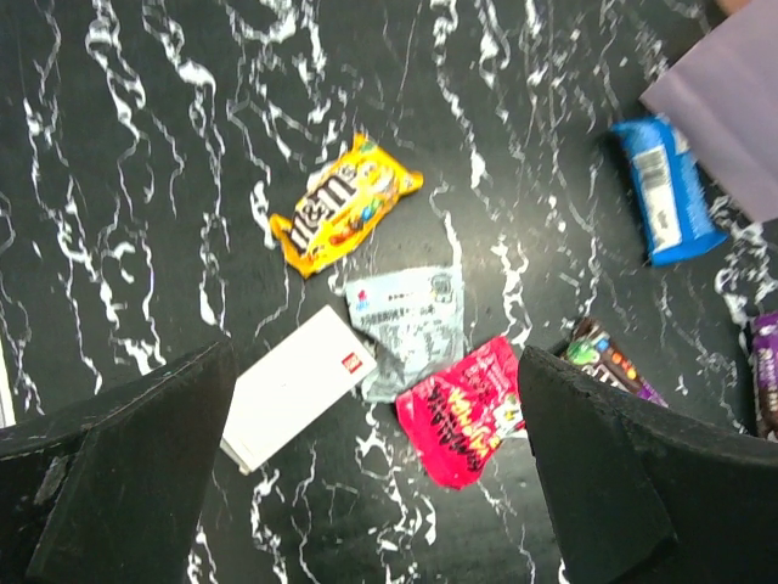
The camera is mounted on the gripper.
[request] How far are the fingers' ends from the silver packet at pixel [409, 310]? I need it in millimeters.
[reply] Distance is 200 mm.
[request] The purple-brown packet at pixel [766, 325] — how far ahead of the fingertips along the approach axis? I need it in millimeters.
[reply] It's 148 mm.
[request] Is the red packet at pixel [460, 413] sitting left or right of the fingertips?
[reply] Pretty sure it's right.
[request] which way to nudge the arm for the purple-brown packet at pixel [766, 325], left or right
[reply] My answer: right.
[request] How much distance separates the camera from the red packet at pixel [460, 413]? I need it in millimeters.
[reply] Depth: 351 mm.
